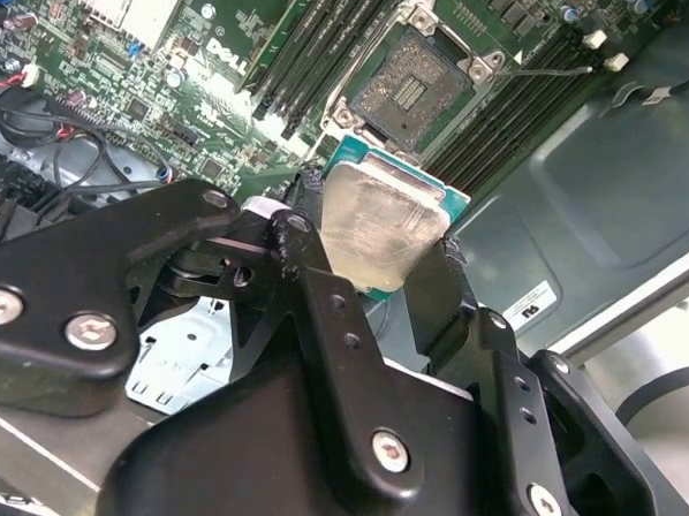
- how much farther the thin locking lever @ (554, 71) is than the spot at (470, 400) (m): 0.175
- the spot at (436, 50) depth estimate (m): 0.264
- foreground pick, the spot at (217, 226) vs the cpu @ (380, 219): spot at (217, 226)
